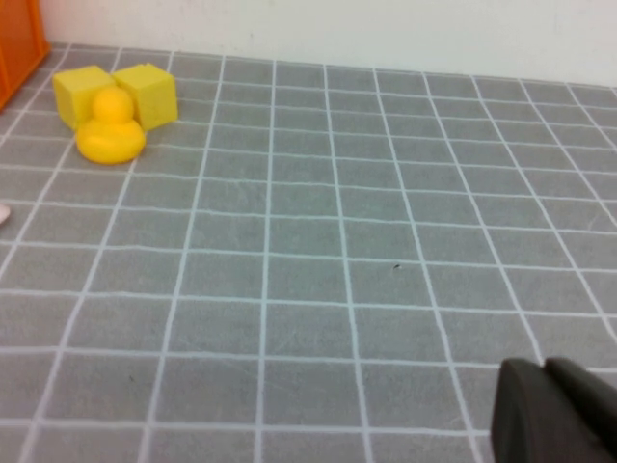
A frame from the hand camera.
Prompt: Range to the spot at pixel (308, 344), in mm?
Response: 311 mm

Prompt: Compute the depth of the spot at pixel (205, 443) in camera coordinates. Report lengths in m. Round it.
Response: 0.26 m

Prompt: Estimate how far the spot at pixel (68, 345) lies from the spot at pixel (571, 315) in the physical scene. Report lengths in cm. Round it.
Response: 28 cm

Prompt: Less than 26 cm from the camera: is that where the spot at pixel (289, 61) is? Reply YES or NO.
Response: NO

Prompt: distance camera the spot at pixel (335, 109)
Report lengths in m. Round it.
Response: 0.51 m

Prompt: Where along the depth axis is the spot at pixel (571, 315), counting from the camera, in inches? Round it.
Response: 14 in

